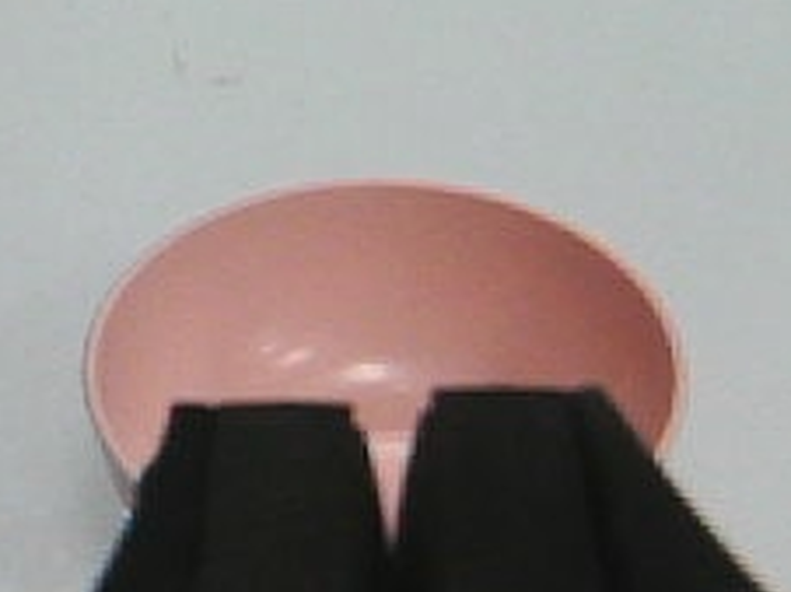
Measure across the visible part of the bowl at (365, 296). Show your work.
True span ≈ 13.3 cm
Edge pixels: (89, 348), (677, 348)
Span in pixels = 677 − 89 = 588 px
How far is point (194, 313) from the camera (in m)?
0.413
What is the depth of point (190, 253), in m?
0.420
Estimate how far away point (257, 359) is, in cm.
42.3
